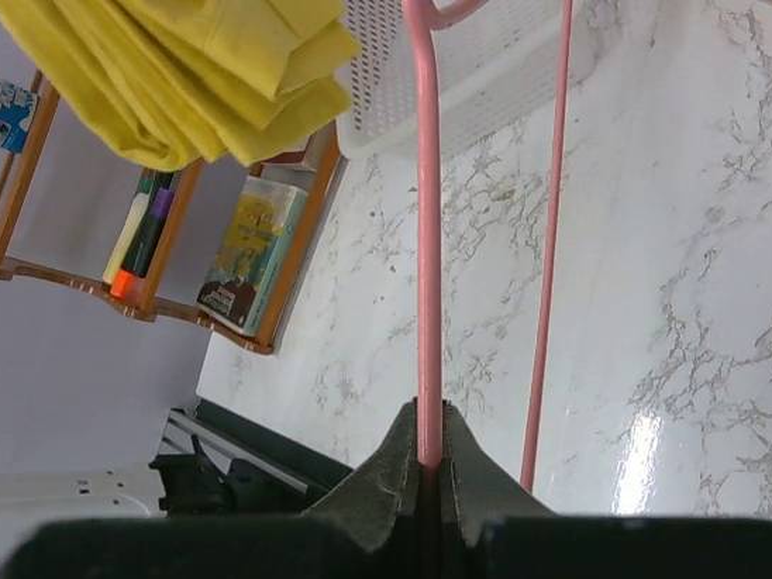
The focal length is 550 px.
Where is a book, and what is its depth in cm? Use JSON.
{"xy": [235, 292], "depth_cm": 71.8}
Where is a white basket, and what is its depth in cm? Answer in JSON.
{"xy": [489, 90], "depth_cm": 46.9}
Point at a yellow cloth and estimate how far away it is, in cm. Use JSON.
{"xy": [110, 50], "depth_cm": 26.8}
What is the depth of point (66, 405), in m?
0.74
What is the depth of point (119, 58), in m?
0.27
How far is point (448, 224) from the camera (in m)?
0.57
